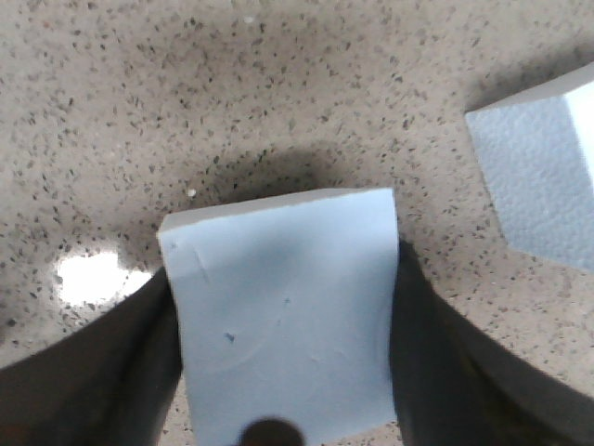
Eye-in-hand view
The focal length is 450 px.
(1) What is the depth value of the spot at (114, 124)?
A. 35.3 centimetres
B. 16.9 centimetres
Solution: B. 16.9 centimetres
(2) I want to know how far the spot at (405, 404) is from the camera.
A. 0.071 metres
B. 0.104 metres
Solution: B. 0.104 metres
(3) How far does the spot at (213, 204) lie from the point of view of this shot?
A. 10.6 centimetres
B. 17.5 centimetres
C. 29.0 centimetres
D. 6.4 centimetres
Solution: B. 17.5 centimetres
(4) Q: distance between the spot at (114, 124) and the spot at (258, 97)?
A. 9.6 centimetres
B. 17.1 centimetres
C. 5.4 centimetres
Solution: C. 5.4 centimetres
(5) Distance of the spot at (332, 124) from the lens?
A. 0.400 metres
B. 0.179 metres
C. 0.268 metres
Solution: B. 0.179 metres
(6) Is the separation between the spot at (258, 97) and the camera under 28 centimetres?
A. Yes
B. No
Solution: A. Yes
